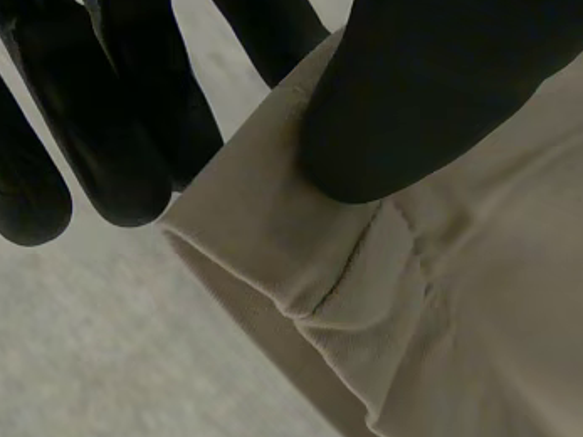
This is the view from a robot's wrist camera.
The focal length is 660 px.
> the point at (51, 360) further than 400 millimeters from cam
Yes.
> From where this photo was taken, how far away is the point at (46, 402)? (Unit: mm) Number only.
651
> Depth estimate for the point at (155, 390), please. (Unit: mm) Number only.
695
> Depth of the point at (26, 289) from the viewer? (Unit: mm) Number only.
659
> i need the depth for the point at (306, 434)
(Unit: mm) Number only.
753
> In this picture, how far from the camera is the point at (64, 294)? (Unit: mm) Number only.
673
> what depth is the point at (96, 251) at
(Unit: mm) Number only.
693
